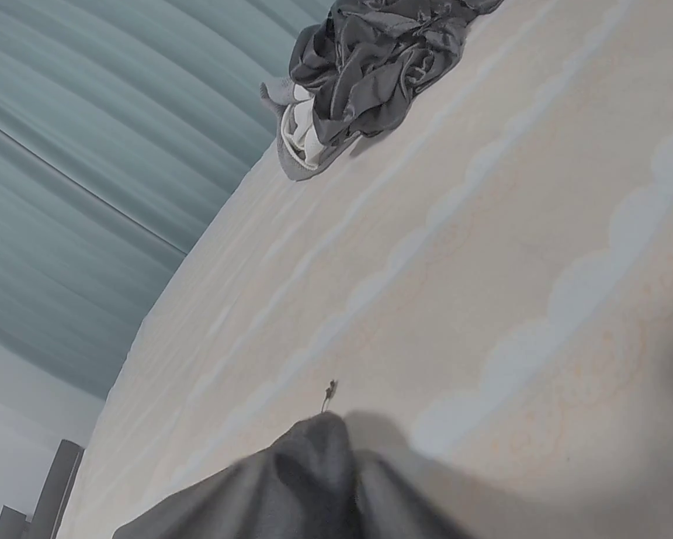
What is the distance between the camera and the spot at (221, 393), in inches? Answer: Close to 8.1in.
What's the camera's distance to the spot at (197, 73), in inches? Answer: Roughly 45.8in.
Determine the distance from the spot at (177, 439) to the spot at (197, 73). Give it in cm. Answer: About 149.3cm, straight-line.
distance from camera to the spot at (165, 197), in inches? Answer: I'd say 54.6in.
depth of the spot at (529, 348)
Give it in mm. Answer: That's 78mm.
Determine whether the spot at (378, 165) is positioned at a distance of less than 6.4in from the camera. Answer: no
